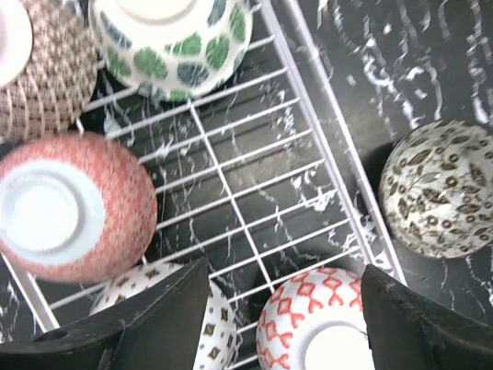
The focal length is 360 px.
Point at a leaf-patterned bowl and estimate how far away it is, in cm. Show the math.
Location: (175, 50)
Edge pixels: (99, 50), (246, 50)
Span in the image = 246 - 99 = 147 px
Actual span ≈ 10.5 cm
Distance = focal length * actual span / span in the image = 360 * 10.5 / 147 = 25.7 cm
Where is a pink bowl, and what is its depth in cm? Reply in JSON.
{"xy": [78, 202], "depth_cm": 22.7}
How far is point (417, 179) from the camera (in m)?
0.346
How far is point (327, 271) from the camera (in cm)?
29.5
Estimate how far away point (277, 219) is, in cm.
34.0
